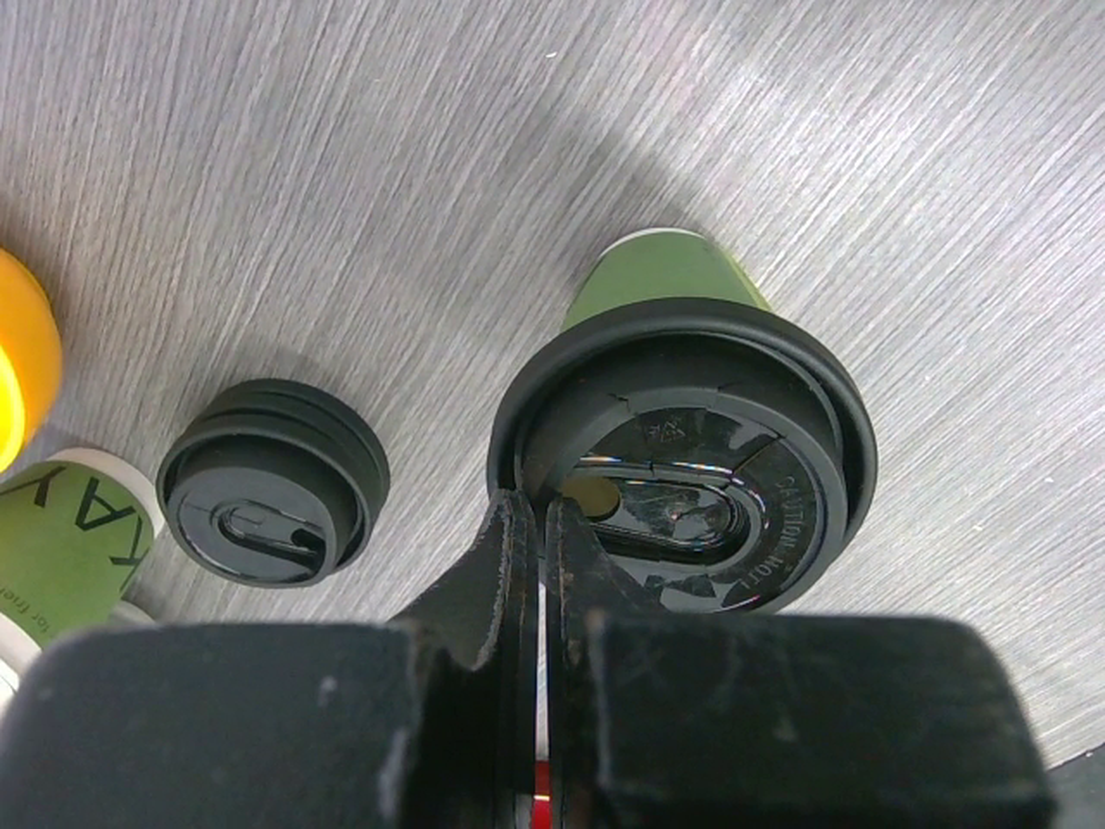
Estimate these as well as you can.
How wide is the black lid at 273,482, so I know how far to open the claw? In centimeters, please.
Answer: ~8.4 cm
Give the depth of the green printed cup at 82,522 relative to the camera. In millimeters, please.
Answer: ~282 mm
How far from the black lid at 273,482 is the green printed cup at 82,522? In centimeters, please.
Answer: ~9.4 cm
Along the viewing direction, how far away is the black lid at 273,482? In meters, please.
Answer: ~0.261 m
